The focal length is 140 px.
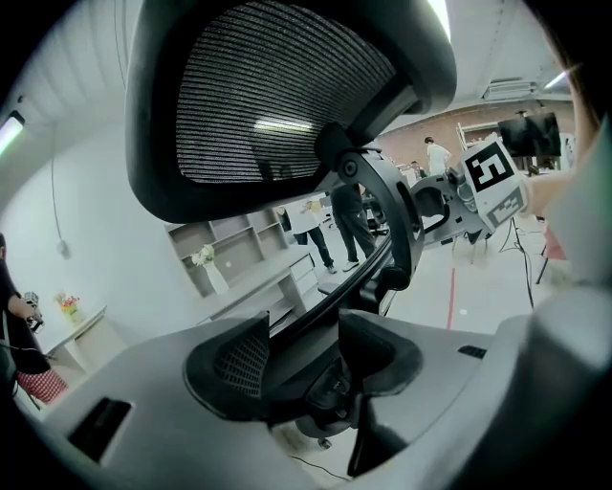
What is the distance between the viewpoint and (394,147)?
406.1 centimetres

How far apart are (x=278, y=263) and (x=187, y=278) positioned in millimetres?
702

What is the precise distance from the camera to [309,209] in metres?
1.91

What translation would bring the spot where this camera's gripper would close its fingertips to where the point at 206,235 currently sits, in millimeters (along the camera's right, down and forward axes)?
(-792, -111, 888)

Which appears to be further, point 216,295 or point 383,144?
point 383,144

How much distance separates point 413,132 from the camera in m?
3.37

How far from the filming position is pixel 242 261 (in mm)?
1234

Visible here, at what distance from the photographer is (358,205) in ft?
4.97

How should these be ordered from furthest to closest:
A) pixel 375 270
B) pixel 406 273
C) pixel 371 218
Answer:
1. pixel 371 218
2. pixel 375 270
3. pixel 406 273

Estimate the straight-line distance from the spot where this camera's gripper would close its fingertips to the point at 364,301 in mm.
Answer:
88

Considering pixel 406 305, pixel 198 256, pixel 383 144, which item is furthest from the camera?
pixel 383 144

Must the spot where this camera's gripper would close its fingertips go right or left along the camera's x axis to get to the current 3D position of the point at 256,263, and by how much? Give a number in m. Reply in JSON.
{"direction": "left", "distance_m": 0.473}

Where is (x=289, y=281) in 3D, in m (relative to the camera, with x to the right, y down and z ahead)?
(-0.143, 0.323, 1.179)

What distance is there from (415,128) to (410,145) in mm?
607

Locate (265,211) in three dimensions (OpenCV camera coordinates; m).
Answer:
(-0.398, -0.304, 1.354)

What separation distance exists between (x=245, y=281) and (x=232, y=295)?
0.16 metres

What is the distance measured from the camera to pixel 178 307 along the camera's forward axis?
0.83 m

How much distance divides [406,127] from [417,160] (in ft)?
3.81

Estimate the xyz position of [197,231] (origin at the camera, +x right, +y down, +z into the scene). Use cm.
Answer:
(-83.7, -9.3, 95.7)

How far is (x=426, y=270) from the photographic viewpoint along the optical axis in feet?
4.63

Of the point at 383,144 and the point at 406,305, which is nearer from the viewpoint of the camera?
the point at 406,305

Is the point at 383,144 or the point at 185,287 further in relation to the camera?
the point at 383,144

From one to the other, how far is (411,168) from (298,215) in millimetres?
2044

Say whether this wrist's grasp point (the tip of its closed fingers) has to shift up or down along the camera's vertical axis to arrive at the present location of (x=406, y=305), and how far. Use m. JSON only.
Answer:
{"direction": "down", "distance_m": 0.530}

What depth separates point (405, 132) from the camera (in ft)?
11.62

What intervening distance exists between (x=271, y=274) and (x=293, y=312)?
767 millimetres

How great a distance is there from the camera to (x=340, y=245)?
2.87m
